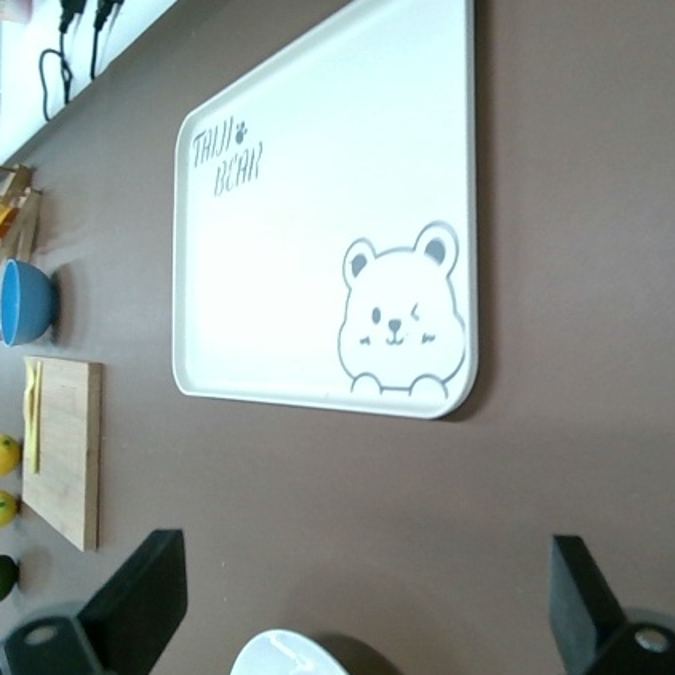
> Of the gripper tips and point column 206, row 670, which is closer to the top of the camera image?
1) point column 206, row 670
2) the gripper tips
2) the gripper tips
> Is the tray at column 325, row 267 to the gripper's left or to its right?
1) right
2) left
2) left
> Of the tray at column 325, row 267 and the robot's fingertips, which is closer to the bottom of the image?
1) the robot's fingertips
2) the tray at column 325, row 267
1) the robot's fingertips
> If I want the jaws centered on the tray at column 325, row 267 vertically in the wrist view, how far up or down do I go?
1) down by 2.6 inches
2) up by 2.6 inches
2) up by 2.6 inches
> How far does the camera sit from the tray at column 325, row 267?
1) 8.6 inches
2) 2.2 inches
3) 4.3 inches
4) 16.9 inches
4) 16.9 inches
